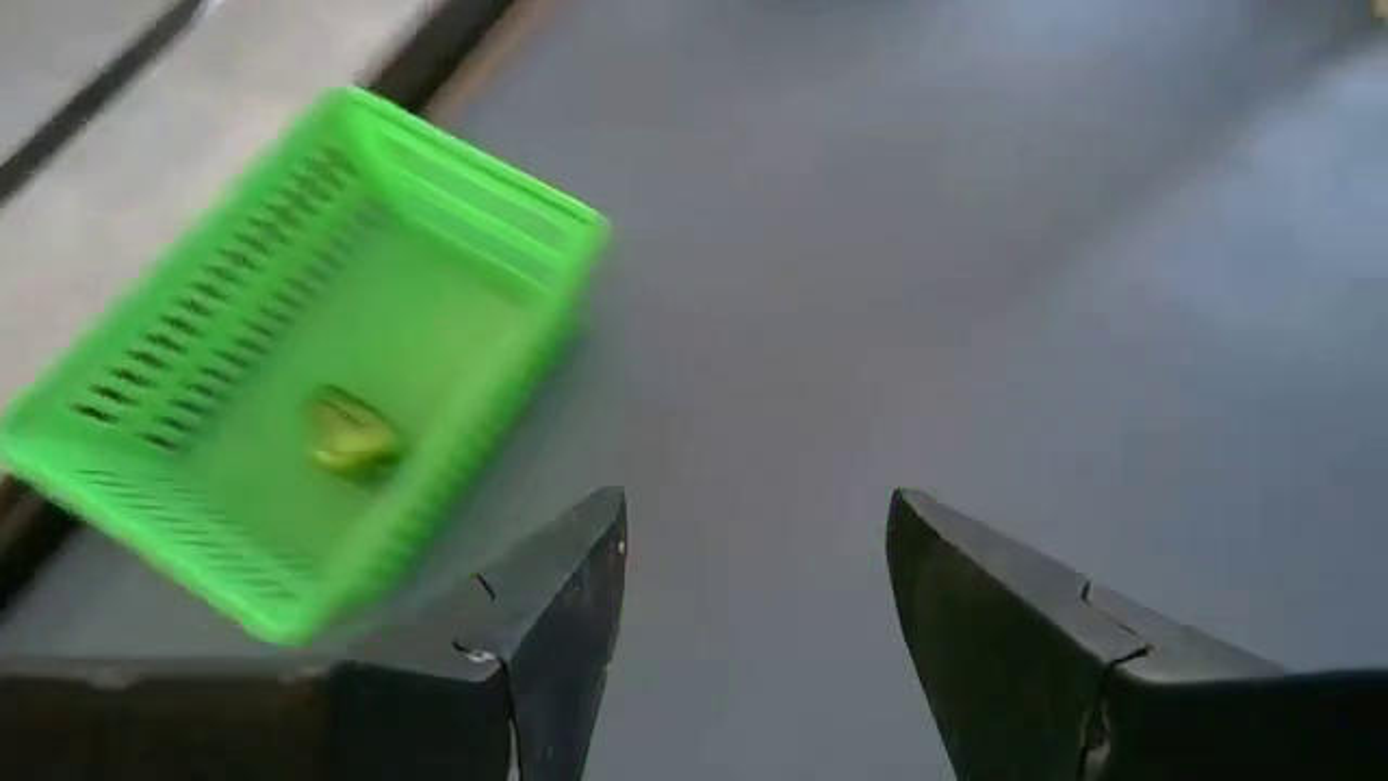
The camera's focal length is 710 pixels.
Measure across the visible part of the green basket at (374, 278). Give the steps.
Actual span ≈ 15.3 cm
Edges: (156, 565), (453, 138)
Span in the image = √((453 − 156)² + (565 − 138)²) = 520 px
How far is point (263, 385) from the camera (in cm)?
25.4
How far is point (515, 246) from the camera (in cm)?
25.6
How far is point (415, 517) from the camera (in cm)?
21.0
